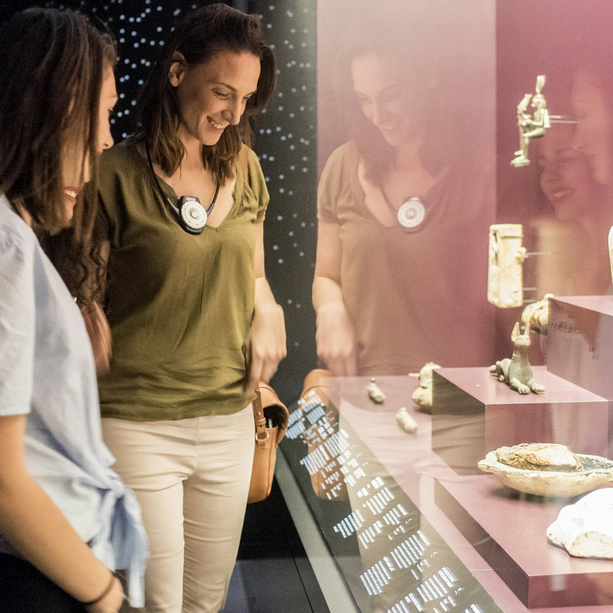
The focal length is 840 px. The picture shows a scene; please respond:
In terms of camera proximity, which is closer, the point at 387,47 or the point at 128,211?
the point at 128,211

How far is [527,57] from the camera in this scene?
1788 millimetres

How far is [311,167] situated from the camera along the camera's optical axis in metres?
2.28

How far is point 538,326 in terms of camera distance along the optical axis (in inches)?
72.6

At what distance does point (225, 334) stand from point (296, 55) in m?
1.02

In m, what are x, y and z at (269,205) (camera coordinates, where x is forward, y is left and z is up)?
(2.27, 0.10, 0.27)

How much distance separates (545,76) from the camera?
1.75 meters

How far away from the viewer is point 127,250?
4.59 ft

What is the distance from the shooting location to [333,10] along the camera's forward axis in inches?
86.4

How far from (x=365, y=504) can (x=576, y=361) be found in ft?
2.49

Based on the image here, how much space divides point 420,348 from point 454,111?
60 cm

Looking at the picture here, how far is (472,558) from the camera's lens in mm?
1522

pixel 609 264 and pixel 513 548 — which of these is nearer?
pixel 513 548

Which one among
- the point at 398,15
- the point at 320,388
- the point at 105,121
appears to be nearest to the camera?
the point at 105,121

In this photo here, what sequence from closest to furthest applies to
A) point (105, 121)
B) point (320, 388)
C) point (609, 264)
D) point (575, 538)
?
1. point (105, 121)
2. point (575, 538)
3. point (609, 264)
4. point (320, 388)

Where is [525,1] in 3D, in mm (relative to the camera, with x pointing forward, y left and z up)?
(1764, -457, 638)

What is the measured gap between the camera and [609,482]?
1537mm

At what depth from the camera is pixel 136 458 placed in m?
1.48

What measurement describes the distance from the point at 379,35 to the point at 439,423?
101 centimetres

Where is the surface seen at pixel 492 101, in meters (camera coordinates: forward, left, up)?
(1.92, -0.42, 0.47)

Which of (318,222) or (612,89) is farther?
(318,222)

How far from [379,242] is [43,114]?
1.36 m

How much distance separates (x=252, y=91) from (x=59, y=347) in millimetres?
771
